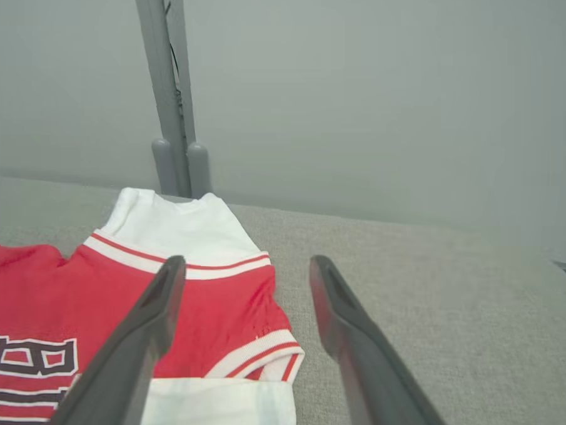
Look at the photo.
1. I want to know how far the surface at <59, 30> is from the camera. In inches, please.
It's 17.6 in away.
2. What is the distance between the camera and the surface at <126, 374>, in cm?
Depth: 5.8 cm.
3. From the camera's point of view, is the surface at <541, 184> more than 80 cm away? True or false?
False.
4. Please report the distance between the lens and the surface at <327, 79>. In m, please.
Approximately 0.492 m.
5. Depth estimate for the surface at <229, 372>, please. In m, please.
0.186 m.
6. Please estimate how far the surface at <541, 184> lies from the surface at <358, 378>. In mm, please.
They're about 684 mm apart.
